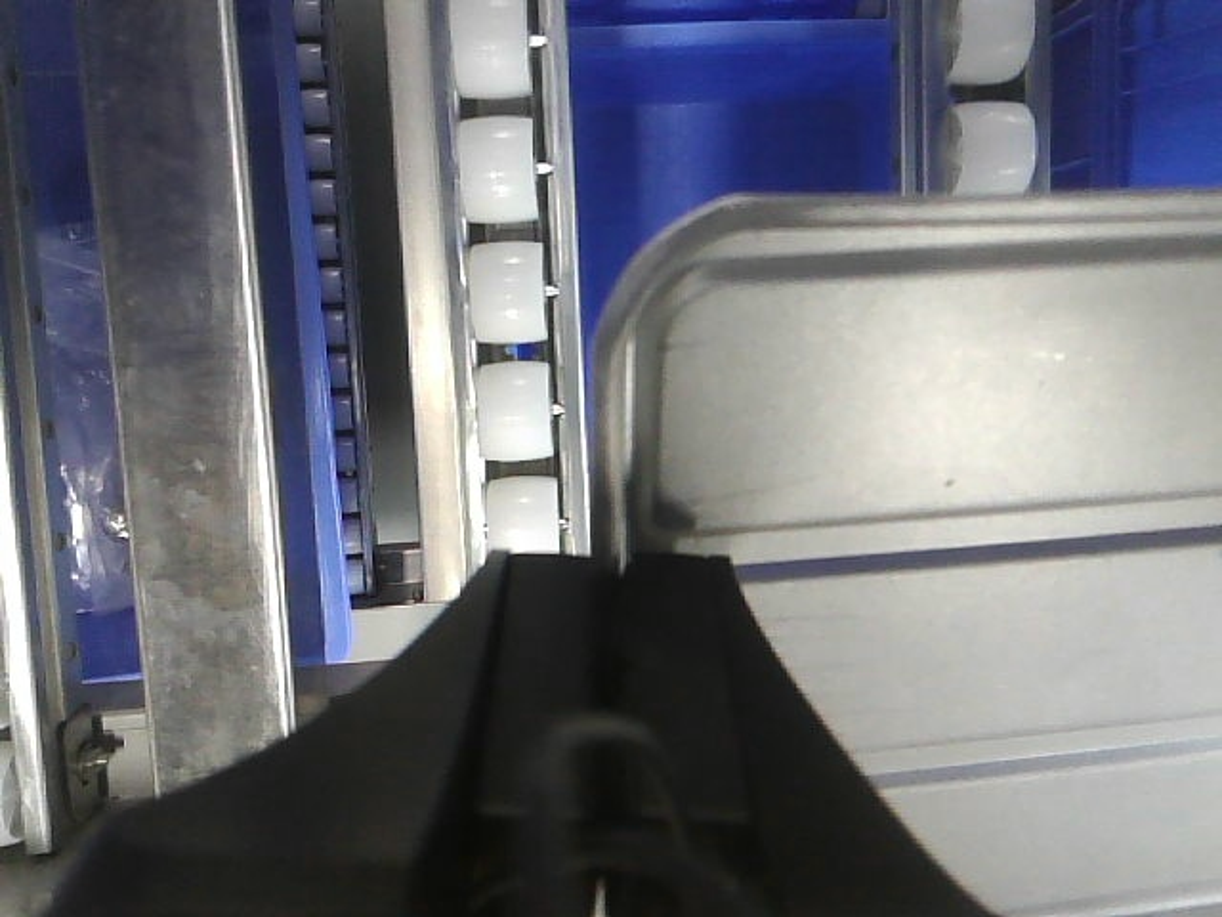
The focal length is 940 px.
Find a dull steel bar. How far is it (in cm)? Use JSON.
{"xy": [191, 383], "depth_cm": 24.8}
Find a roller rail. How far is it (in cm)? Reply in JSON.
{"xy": [512, 306], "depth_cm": 27.3}
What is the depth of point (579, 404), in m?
0.278
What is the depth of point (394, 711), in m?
0.079
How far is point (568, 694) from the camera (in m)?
0.089
